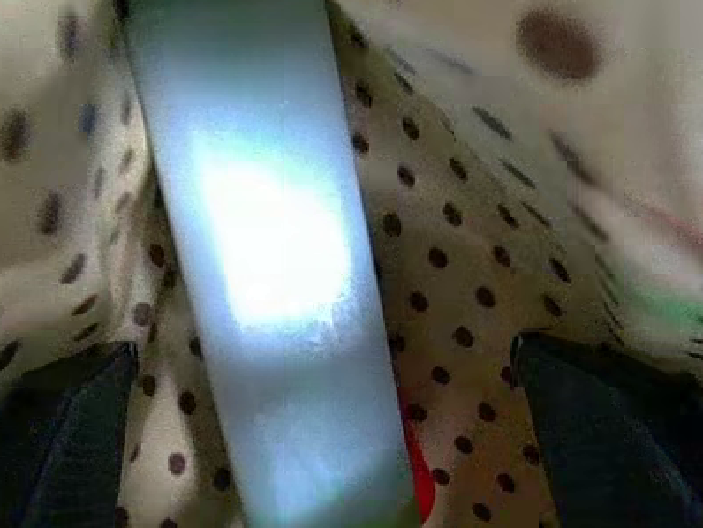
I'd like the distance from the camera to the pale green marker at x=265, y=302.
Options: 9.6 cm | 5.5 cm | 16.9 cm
9.6 cm
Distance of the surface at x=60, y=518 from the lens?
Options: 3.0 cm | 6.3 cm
6.3 cm
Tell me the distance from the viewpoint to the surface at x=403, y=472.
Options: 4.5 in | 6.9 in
4.5 in
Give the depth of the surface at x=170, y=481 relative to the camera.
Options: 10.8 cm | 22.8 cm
10.8 cm
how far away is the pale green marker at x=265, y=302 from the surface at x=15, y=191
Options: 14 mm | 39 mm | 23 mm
39 mm
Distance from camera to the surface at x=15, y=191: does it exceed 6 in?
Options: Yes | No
No
